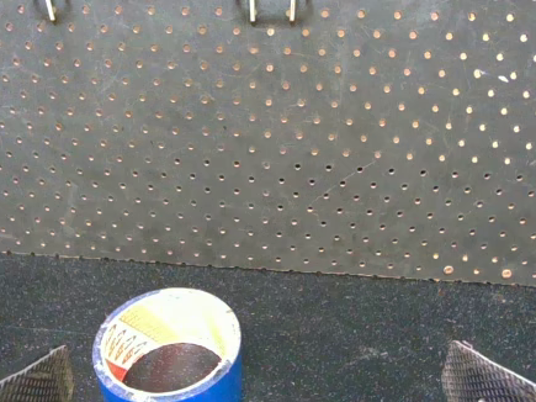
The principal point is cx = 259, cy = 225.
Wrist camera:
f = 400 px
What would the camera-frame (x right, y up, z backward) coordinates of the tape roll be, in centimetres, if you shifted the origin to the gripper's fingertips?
(-6.8, -6.5, -19.6)

